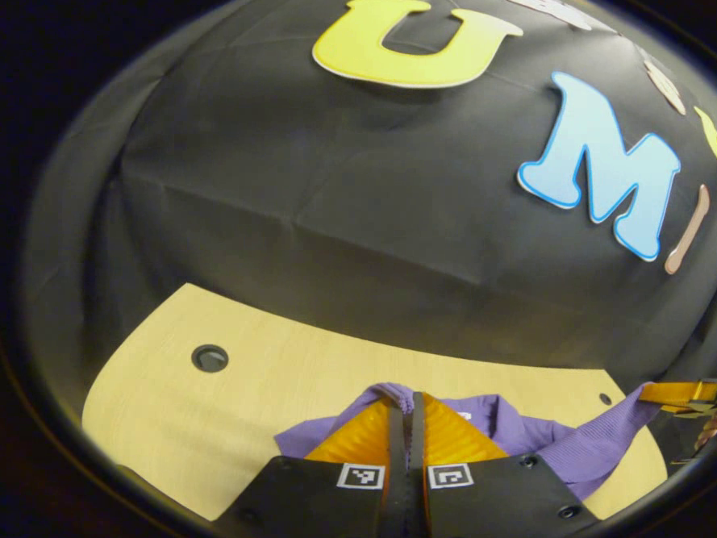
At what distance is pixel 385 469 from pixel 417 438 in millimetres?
27

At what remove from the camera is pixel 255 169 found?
15.67 inches

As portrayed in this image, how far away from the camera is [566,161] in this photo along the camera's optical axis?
0.29 metres

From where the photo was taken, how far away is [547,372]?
0.47 meters

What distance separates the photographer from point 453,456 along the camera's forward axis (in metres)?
0.07

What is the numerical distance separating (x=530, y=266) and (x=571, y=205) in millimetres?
149

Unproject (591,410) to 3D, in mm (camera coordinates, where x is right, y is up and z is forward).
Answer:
(525, -389, 322)

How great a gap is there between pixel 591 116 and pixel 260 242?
0.67 meters

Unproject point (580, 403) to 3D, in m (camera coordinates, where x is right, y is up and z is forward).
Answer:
(0.500, -0.367, 0.352)

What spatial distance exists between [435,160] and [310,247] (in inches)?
10.12

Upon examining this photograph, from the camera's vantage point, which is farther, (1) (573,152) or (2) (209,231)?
(2) (209,231)

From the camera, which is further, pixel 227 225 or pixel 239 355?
pixel 227 225

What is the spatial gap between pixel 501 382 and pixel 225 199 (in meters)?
0.68

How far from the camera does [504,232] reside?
363 mm

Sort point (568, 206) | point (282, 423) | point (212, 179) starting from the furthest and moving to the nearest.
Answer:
point (212, 179), point (568, 206), point (282, 423)

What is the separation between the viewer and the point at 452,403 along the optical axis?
35.8cm

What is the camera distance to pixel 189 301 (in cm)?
41.7

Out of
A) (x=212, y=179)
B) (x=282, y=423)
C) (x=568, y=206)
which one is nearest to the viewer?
(x=282, y=423)

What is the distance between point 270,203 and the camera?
1.367ft

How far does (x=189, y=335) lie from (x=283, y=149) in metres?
0.37

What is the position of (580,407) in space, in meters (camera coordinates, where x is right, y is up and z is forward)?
(0.489, -0.371, 0.340)

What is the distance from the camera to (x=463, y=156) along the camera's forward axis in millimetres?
336

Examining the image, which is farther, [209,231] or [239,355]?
[209,231]
